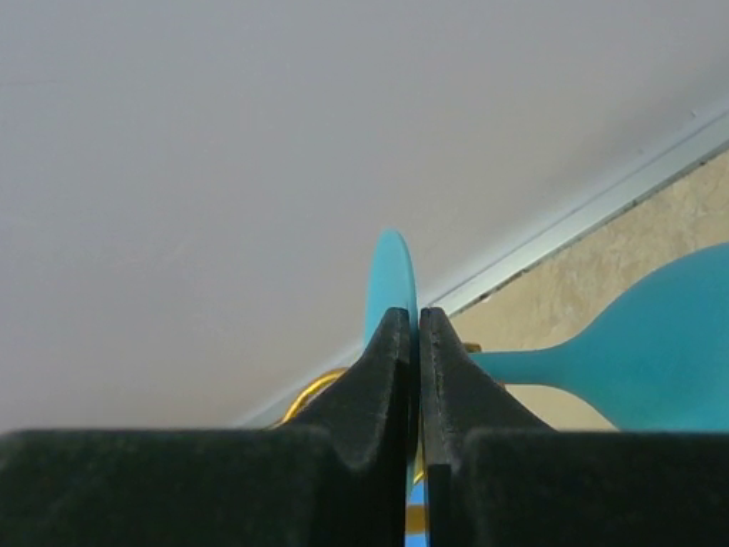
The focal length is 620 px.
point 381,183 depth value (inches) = 18.1
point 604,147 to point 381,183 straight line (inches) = 7.3
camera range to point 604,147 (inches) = 19.0
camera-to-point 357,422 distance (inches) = 3.2
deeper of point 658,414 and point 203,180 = point 203,180
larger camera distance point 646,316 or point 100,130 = point 100,130
